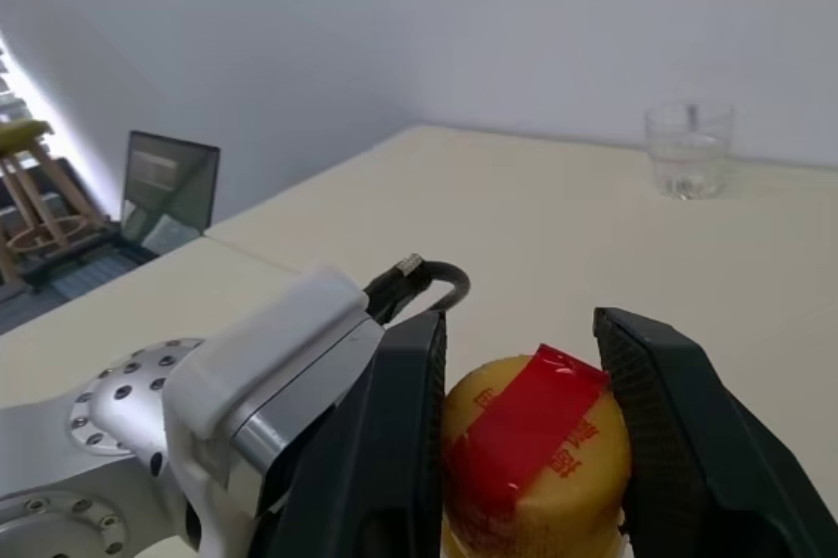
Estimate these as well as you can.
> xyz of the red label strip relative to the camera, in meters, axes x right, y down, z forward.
[0.006, 0.024, 0.079]
